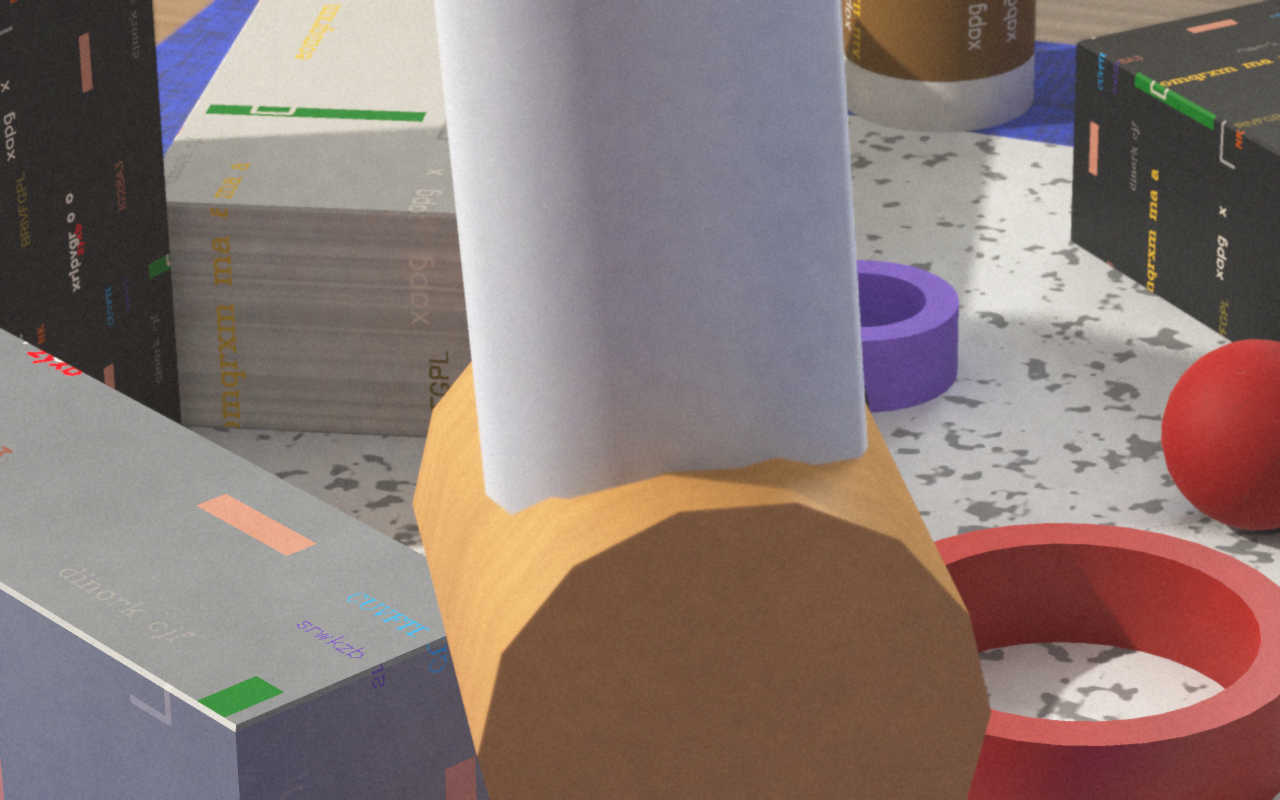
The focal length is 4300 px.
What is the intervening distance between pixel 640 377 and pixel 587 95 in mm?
37

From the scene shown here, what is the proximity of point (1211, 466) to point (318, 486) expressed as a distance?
0.207m

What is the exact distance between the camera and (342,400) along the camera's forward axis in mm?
1021

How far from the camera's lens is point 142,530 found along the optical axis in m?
0.809

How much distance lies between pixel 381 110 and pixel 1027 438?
0.178m

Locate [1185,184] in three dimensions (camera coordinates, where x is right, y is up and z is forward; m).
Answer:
(0.135, 0.053, 1.066)

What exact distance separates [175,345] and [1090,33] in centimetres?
67.7

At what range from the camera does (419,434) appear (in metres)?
1.022

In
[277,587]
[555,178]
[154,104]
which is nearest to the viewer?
[555,178]

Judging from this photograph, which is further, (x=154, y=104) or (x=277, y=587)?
(x=154, y=104)

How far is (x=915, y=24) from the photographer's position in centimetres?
117.9

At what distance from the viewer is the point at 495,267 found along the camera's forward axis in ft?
1.736

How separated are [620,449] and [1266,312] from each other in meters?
0.540

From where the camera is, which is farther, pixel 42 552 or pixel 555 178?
pixel 42 552

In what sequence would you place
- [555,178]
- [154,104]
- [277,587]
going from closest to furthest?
[555,178]
[277,587]
[154,104]

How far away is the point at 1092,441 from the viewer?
1016mm

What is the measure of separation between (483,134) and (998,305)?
57.6 cm

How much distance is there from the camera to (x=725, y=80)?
51.0 cm

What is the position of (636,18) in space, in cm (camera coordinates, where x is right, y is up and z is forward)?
(0.0, 4.5, 50.4)

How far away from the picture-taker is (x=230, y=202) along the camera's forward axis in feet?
3.294

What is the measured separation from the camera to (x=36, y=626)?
0.784m

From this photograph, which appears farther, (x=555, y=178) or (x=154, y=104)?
(x=154, y=104)

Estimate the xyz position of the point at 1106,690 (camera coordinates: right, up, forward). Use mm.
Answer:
(98, -61, 908)
